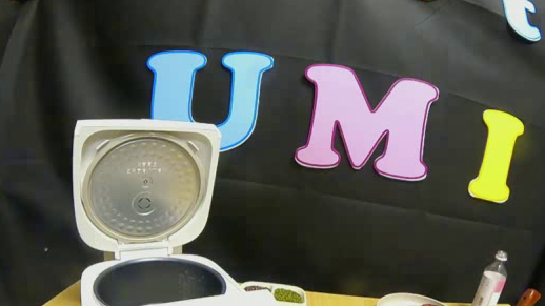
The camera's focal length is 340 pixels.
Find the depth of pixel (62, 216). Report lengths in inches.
32 in

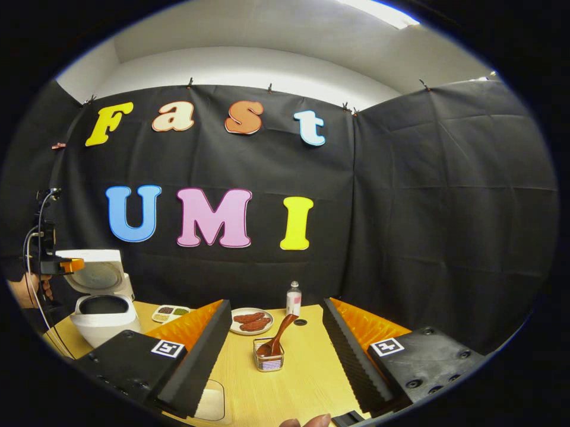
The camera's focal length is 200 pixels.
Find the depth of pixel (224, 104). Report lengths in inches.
34 in

